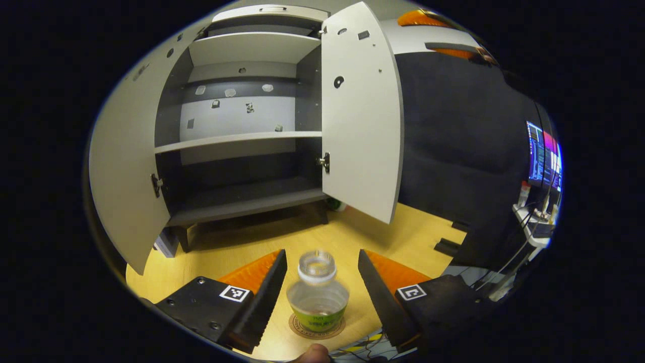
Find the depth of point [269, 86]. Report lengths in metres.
0.548 metres from the camera.
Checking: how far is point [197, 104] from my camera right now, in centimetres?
Looks like 42.0 centimetres.
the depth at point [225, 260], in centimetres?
I'd estimate 34.0 centimetres.
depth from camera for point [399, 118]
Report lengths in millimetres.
Close to 227 millimetres.
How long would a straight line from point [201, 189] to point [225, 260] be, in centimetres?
About 35.0 centimetres apart.
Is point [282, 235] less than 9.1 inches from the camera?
nope
